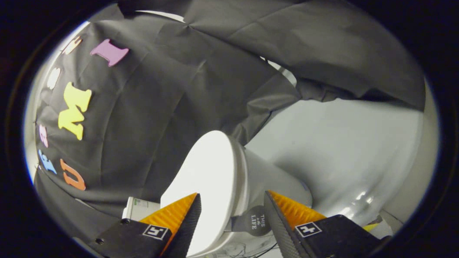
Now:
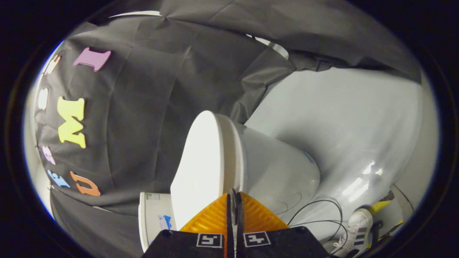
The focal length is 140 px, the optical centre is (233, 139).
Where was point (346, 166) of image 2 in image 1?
[338, 195]
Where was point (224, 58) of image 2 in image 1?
[235, 79]
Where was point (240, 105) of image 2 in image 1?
[241, 128]
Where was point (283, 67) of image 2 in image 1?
[289, 94]
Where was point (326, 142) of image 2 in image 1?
[322, 172]
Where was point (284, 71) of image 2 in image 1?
[290, 99]
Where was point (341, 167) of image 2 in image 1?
[332, 196]
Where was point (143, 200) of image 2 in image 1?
[131, 204]
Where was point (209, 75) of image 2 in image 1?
[217, 94]
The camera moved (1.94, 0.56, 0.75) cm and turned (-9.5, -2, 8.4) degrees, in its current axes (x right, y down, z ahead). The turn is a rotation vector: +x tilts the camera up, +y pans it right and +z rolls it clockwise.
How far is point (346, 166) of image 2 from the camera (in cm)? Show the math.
In image 1: (338, 195)
Lens distortion: too large to triangulate
Depth ≈ 34.3 cm
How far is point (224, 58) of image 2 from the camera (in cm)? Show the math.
In image 1: (235, 79)
Lens distortion: too large to triangulate
Depth ≈ 71.0 cm
